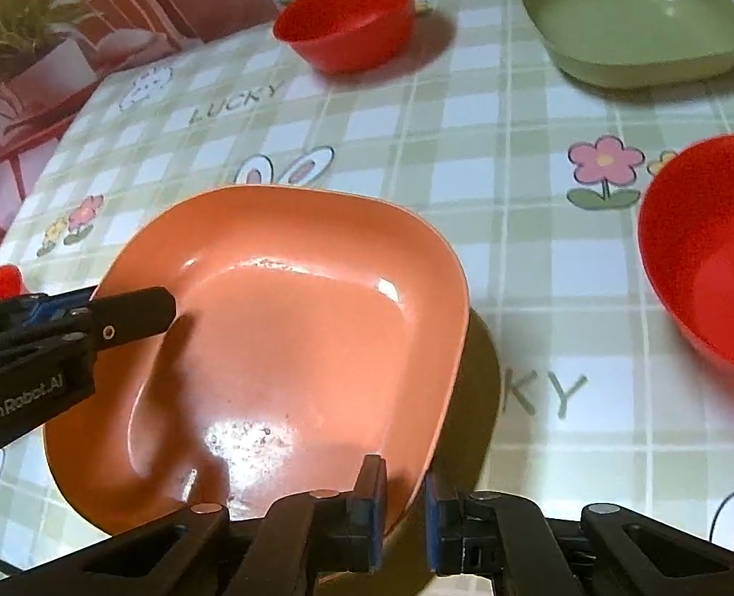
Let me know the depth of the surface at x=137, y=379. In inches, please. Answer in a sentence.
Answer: The depth is 7.9 inches.
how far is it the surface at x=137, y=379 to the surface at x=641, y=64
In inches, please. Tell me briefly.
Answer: About 12.1 inches.
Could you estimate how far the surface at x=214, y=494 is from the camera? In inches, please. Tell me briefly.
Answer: Depth: 7.0 inches.
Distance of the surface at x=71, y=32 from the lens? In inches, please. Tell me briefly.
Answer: Depth: 22.7 inches.
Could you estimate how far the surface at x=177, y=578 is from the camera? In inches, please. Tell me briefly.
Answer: Somewhere near 2.5 inches.
